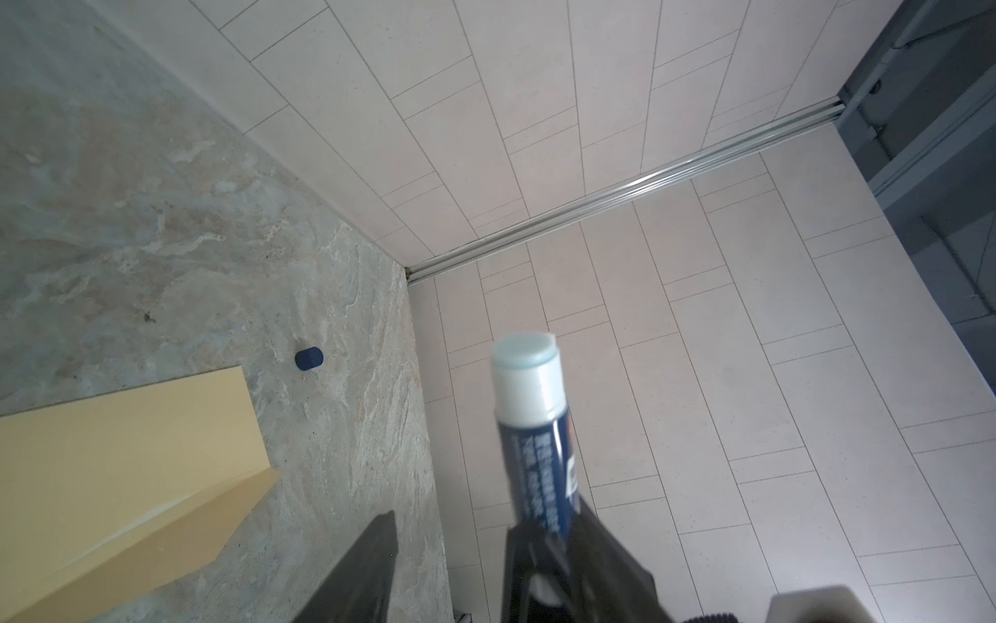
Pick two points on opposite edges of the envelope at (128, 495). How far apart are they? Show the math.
True span ~ 14.3 cm
Edge pixels: (106, 395), (149, 592)
Span in pixels = sqrt((149 - 106)**2 + (592 - 395)**2) = 202 px
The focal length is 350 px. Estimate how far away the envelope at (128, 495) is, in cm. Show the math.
Depth = focal length * true span / span in pixels = 350 * 14.3 / 202 = 24.8 cm
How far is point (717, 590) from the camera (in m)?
0.597
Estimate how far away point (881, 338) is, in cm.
59.7
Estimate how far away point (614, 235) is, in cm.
78.1
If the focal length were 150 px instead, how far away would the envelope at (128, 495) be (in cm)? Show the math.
Depth = focal length * true span / span in pixels = 150 * 14.3 / 202 = 10.6 cm
